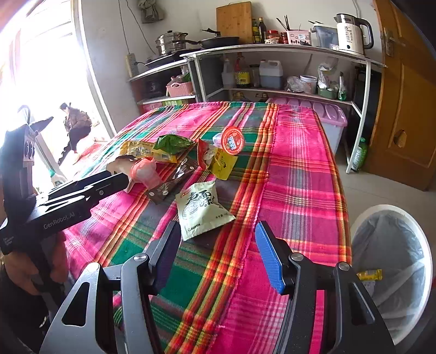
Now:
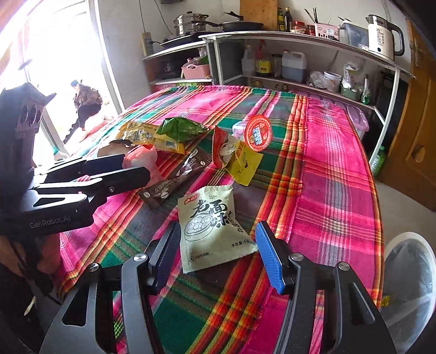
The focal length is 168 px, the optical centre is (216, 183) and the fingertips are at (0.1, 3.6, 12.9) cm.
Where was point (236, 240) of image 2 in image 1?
[219, 214]
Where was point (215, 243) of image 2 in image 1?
[204, 216]
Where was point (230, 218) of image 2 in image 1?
[213, 201]
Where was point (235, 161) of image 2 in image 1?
[215, 163]
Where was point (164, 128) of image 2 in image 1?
[159, 144]
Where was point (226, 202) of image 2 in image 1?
[210, 191]
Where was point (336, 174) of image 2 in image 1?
[299, 163]
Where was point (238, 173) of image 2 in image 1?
[218, 172]
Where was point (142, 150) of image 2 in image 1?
[144, 162]
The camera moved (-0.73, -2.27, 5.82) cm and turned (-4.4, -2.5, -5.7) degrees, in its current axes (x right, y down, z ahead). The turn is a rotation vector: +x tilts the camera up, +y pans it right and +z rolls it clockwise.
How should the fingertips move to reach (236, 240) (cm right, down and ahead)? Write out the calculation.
Match in image 1: (219, 214)
Lens distortion: small
Corrected for the turn = (219, 214) rotated by (4.4, 2.5, 5.7) degrees = (224, 201)
Parallax in y = 201 - 240 = -39 px
Pixels from centre = 201 - 183 = 18 px
Depth = (focal length * move down - pixels from centre * move ahead) / parallax = (168 * (-2.27) - 18 * 5.82) / (-39) = (-381.36 - 104.76) / (-39) = -486.12 / (-39) = 12.5 cm
Right of the camera ≈ 1.6 cm
Down from the camera ≈ 4.5 cm
From the fingertips = (right, down, depth) - fingertips = (1.6, 4.5, 12.5) - (0.1, 3.6, 12.9) = (1.5, 0.9, -0.4) cm
Between the fingers? yes
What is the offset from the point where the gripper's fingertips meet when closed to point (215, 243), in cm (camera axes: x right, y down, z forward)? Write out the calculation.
Match in image 1: (204, 216)
Lens distortion: small
Corrected for the turn = (204, 216) rotated by (4.4, 2.5, 5.7) degrees = (209, 202)
Parallax in y = 202 - 243 = -41 px
Pixels from centre = 202 - 183 = 19 px
Depth = (focal length * move down - pixels from centre * move ahead) / parallax = (168 * (-2.27) - 19 * 5.82) / (-41) = (-381.36 - 110.58) / (-41) = -491.94 / (-41) = 12.0 cm
Right of the camera ≈ -0.1 cm
Down from the camera ≈ 4.5 cm
From the fingertips = (right, down, depth) - fingertips = (-0.1, 4.5, 12.0) - (0.1, 3.6, 12.9) = (-0.2, 0.9, -0.9) cm
Between the fingers? yes
